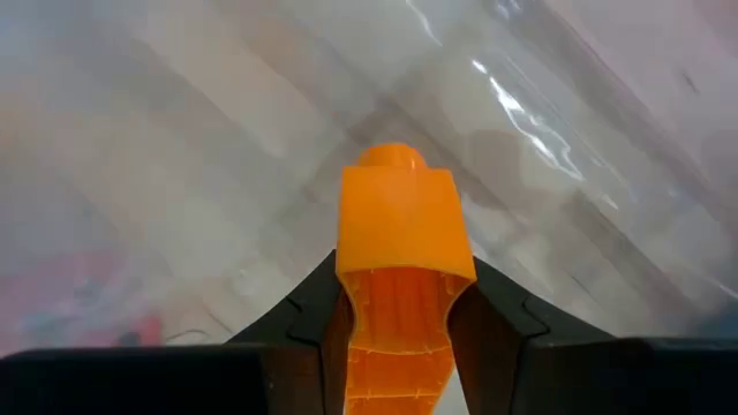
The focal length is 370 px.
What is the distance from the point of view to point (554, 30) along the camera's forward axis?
15.8 centimetres

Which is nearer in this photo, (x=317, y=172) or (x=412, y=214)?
(x=412, y=214)

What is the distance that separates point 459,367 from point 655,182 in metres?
0.15

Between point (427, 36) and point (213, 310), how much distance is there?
0.18 m

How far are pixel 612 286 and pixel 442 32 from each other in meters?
0.15

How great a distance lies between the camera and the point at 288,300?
0.07 m

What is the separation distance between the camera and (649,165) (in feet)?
0.56

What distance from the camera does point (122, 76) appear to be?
0.18 m

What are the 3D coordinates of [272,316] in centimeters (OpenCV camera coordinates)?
(-1.7, 2.0, 6.7)

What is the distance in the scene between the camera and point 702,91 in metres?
0.16

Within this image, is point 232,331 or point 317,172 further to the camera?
point 232,331

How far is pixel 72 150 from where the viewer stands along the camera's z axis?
19.0cm

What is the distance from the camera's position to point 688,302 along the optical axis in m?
0.18

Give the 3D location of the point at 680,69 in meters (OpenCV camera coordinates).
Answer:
(0.133, -0.058, 0.158)

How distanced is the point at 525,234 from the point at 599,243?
36mm

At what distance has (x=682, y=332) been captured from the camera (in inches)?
7.42

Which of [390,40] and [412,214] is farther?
[390,40]
